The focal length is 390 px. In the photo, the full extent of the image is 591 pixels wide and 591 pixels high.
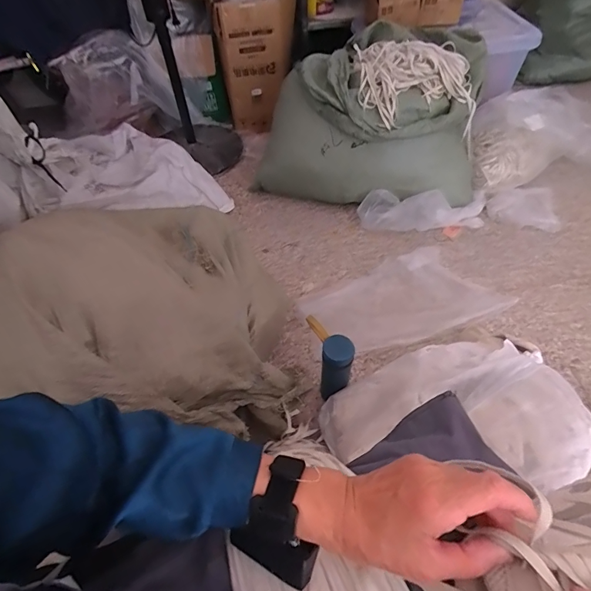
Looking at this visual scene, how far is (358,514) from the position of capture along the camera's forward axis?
275mm

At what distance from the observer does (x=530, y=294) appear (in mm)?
1075

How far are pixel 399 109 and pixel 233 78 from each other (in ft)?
1.960

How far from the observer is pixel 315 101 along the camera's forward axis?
104.1 centimetres

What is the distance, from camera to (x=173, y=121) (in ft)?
4.805

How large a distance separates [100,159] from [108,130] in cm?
12.1

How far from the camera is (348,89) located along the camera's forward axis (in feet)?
3.336

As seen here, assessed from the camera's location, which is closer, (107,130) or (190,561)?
(190,561)

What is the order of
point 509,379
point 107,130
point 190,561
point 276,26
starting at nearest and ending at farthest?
1. point 190,561
2. point 509,379
3. point 276,26
4. point 107,130

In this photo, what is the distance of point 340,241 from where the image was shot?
122.6cm

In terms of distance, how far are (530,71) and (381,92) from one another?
107.5 centimetres

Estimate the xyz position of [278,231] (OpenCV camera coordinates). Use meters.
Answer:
(-0.054, -0.206, 1.237)

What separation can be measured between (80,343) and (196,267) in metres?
0.265

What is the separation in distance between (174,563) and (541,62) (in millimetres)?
2106

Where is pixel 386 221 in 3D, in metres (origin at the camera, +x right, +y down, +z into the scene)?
(0.280, -0.228, 1.184)

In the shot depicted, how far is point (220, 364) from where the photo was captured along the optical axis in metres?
0.656

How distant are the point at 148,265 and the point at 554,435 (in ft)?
2.266

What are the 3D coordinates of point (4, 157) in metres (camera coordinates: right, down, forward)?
(-0.530, -0.251, 0.705)

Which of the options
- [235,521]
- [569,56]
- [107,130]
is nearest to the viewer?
[235,521]

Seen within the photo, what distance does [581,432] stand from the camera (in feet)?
1.969

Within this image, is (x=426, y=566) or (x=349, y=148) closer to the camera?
(x=426, y=566)

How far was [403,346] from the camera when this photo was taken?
0.992 m

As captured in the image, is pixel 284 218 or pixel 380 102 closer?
pixel 380 102
